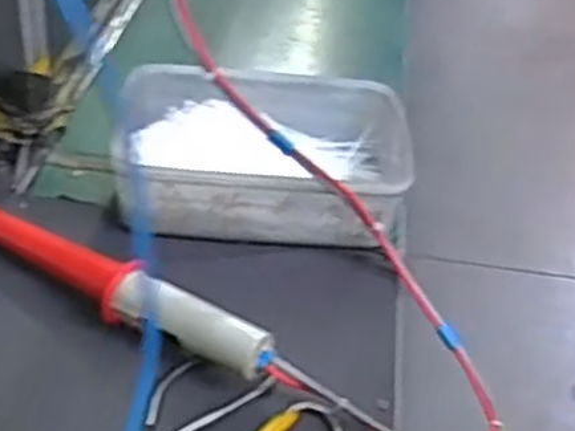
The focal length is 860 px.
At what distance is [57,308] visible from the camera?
1.946ft

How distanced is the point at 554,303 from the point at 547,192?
360 mm

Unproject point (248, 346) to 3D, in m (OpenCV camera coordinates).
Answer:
(-0.023, 0.079, 0.534)

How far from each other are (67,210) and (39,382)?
169 millimetres

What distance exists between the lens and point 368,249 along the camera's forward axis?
2.163 feet

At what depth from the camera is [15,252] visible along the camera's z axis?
61.7cm

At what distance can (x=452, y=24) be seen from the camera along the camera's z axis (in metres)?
2.453

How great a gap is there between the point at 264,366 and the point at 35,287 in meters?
0.179

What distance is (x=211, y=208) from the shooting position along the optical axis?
63.2 cm

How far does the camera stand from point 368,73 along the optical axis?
91.9cm

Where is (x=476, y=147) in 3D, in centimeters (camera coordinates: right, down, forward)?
(46.3, -16.7, 210.1)

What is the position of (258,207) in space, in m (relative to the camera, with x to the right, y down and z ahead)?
(-0.021, -0.007, 0.630)

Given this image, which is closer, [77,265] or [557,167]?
[77,265]

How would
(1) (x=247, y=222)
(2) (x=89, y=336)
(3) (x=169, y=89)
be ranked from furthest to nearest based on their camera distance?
1. (3) (x=169, y=89)
2. (1) (x=247, y=222)
3. (2) (x=89, y=336)

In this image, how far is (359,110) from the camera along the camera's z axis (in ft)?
2.423

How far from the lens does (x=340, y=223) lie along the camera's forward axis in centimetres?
64.3

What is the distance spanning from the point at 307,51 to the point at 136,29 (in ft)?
0.590

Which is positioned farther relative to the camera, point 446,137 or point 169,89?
point 446,137

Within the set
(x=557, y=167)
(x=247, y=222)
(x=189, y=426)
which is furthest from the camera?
(x=557, y=167)

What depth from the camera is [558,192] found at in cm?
202.0

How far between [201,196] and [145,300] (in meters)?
0.102

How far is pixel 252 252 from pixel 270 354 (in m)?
0.133

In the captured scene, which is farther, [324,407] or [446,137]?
[446,137]
